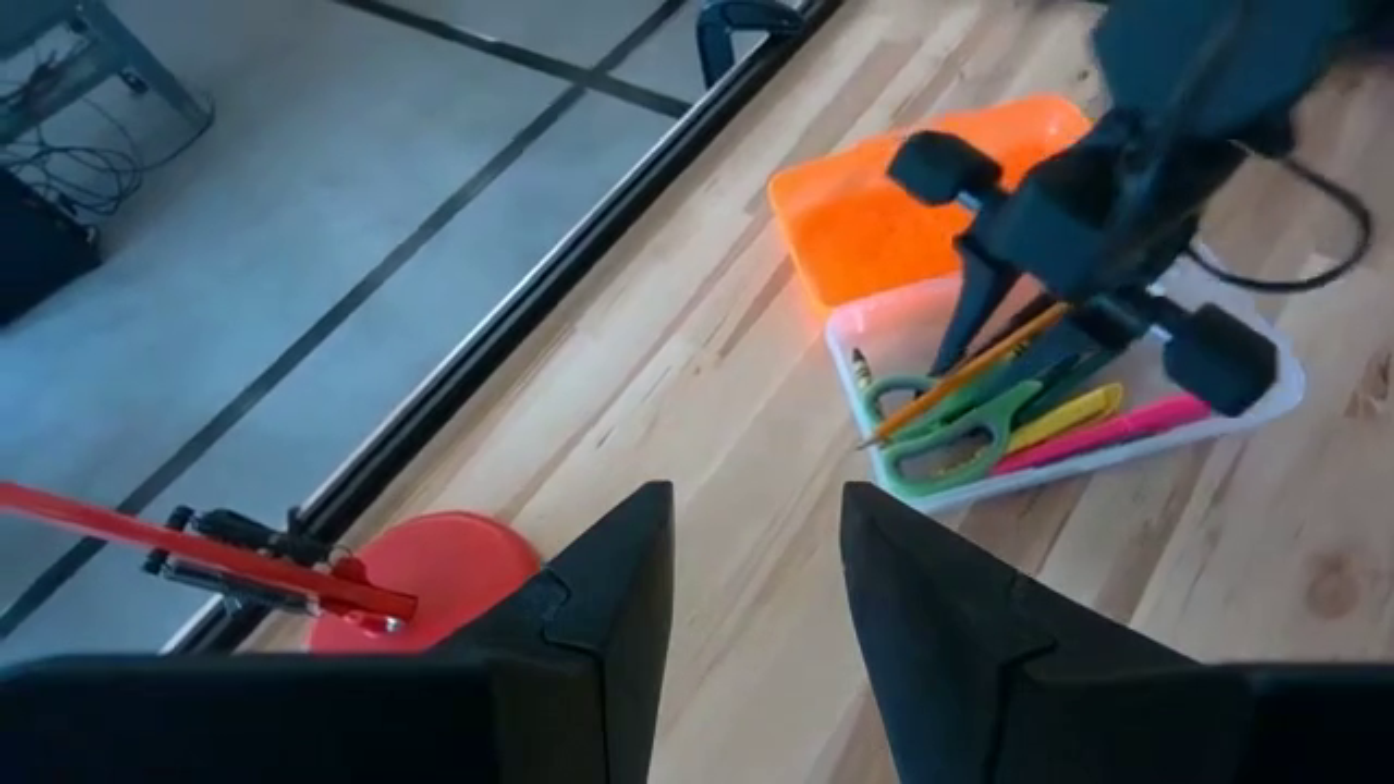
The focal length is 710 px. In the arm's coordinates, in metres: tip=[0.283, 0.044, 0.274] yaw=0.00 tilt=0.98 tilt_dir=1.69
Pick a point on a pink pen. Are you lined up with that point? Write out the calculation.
Pink pen: pixel (1148, 421)
Spot straight below the gripper: (828, 773)
Gap right in the picture ≈ 0.186 m
Gap up in the picture ≈ 0.160 m
Picture right, in the arm's axes = (cos(yaw), sin(yaw)) = (cos(0.00), sin(0.00)) = (1.000, 0.000)
Picture up, in the arm's axes = (-sin(yaw), cos(yaw)) = (0.000, 1.000)
Move = gap right * picture right + gap up * picture up = 0.186 * (1.000, 0.000) + 0.160 * (0.000, 1.000) = (0.186, 0.160) m
Target = tip + move = (0.283, 0.044) + (0.186, 0.160) = (0.469, 0.204) m
Distance to move = sqrt(0.186^2 + 0.160^2) = 0.245 m
Lined up (within 0.02 m)? 0.245 >= 0.02, so no
